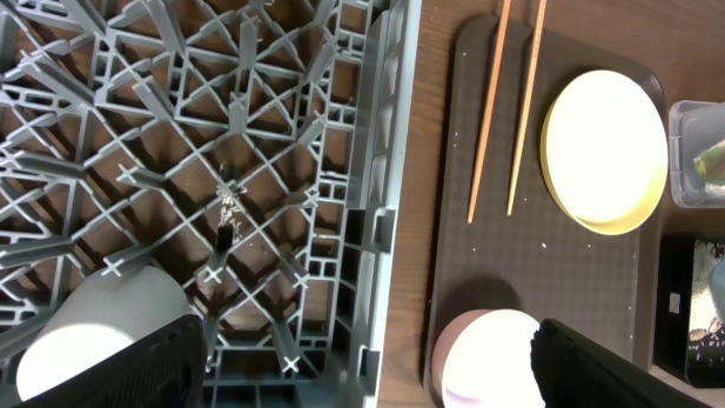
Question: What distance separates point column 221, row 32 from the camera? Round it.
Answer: About 0.31 m

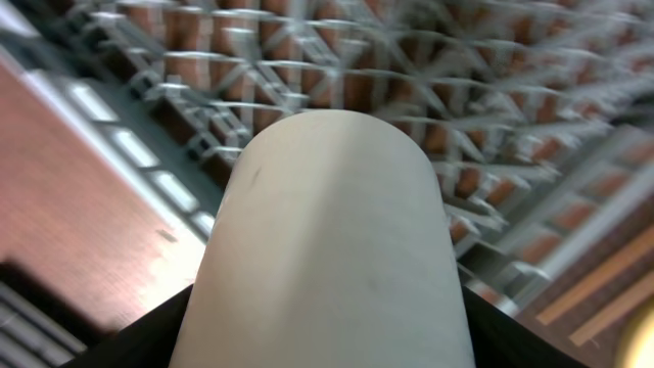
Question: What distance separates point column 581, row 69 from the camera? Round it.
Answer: About 0.32 m

